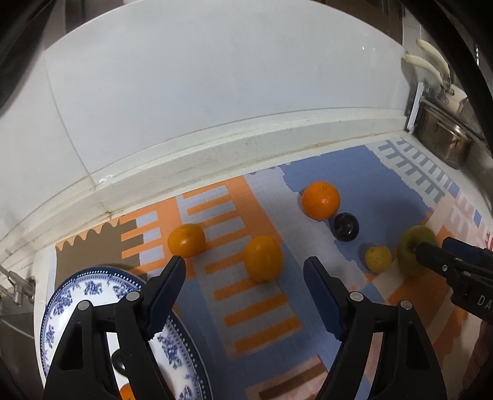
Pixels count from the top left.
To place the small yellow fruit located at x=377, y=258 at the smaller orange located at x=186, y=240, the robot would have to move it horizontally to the left in the image.
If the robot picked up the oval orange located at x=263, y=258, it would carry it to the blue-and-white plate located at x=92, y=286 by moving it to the left in the frame.
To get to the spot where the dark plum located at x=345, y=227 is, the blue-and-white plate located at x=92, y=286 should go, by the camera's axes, 24.7 cm to the right, 6.2 cm up and 2.2 cm forward.
